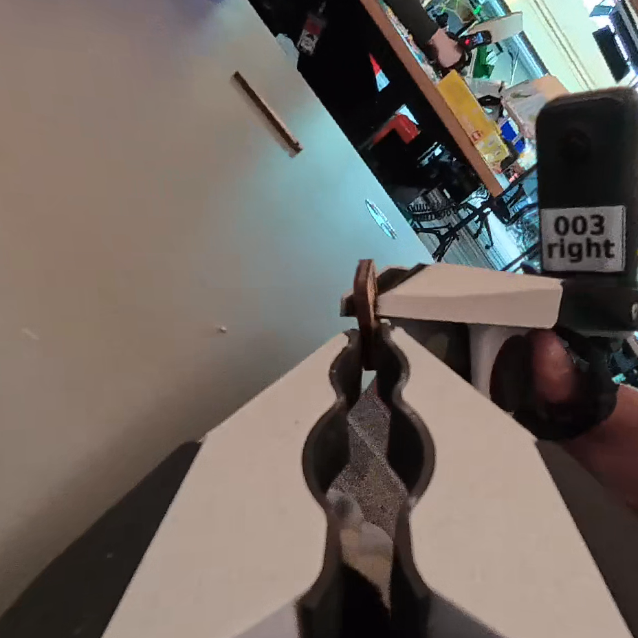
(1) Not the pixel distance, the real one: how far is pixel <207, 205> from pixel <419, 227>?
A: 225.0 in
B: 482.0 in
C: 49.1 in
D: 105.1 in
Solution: D
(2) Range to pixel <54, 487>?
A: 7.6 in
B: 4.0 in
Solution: B
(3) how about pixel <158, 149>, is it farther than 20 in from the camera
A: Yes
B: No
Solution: B
